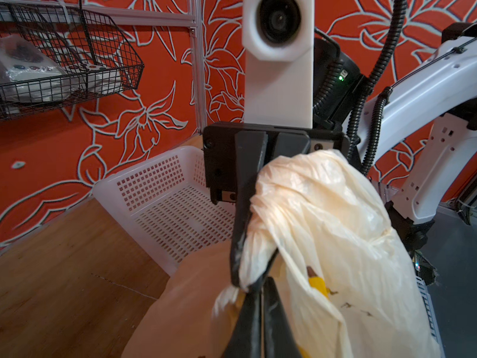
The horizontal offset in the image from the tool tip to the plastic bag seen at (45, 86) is 0.320 m left.
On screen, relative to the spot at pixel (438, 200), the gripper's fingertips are lower.
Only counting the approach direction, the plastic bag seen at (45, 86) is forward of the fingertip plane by 0.259 m.
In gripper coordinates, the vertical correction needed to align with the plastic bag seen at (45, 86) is 0.061 m up.
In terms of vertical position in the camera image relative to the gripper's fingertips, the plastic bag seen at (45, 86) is further up.
